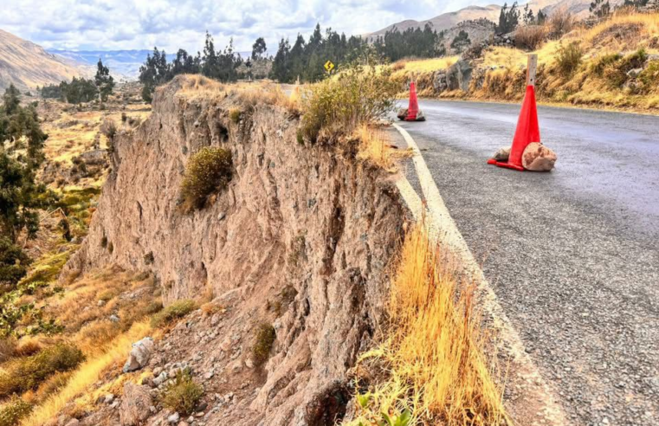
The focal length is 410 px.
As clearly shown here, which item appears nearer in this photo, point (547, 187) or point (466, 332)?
point (466, 332)

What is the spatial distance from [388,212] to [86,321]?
1761 cm

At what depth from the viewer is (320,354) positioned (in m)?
4.53

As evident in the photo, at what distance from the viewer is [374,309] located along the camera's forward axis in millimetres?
3482

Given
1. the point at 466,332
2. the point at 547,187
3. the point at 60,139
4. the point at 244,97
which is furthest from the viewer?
the point at 60,139

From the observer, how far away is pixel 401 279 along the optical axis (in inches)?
123

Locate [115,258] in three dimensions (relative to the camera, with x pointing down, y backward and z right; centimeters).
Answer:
(259, -2339, -1218)

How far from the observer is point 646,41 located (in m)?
16.2

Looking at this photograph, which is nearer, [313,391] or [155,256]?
[313,391]

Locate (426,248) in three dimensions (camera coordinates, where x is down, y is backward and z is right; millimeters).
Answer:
(274, -3137, 740)

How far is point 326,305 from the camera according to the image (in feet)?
20.2

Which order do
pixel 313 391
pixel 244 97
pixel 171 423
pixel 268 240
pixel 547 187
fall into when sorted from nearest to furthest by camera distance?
pixel 313 391 → pixel 547 187 → pixel 171 423 → pixel 268 240 → pixel 244 97

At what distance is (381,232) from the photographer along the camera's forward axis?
14.6 feet

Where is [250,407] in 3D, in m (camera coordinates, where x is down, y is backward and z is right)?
(3.06, -6.46, -1.24)

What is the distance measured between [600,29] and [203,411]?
80.2ft

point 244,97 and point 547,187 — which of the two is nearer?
point 547,187

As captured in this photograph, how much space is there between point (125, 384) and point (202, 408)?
7.68 feet

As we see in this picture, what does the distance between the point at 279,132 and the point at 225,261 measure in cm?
463

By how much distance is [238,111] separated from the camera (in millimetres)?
13812

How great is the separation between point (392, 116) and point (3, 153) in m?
31.0

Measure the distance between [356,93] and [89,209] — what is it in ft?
131

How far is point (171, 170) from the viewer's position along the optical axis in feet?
61.0

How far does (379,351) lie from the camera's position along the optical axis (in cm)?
268
